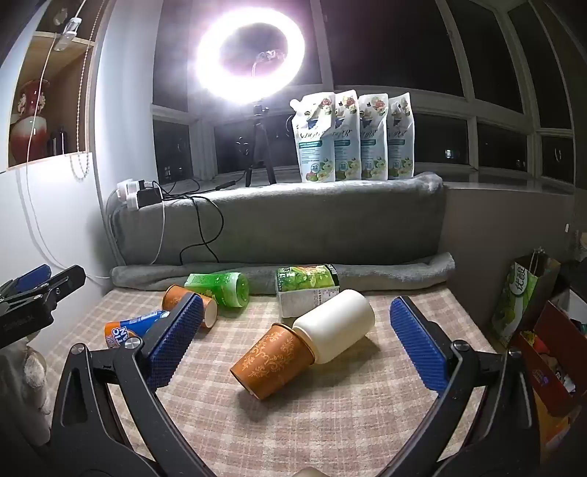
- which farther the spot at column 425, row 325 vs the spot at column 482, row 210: The spot at column 482, row 210
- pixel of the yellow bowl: Not visible
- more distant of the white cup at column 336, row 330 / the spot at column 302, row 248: The spot at column 302, row 248
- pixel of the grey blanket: column 278, row 223
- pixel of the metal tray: Not visible
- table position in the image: column 330, row 422
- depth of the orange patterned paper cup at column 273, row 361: 21cm
